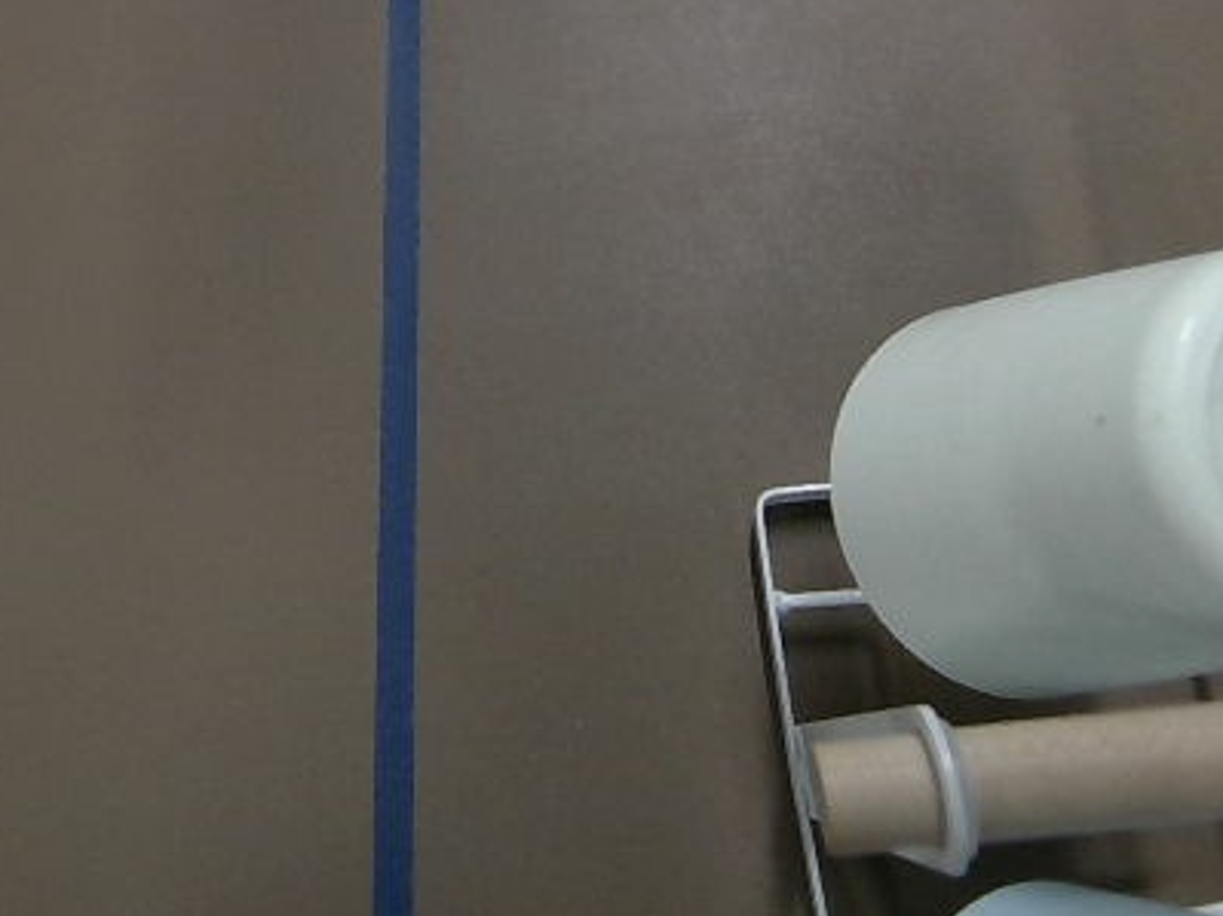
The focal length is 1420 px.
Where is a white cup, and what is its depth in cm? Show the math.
Position in the image: (1166, 470)
Opposite edges: (1113, 274), (1187, 672)
Apparent size = sqrt((1187 - 1113)^2 + (672 - 274)^2) = 405 px
Actual size ≈ 6.1 cm
Distance from the camera = focal length * actual size / apparent size = 1420 * 6.1 / 405 = 21.4 cm
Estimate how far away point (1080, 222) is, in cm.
37.2
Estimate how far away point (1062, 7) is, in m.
0.393
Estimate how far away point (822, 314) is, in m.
0.373
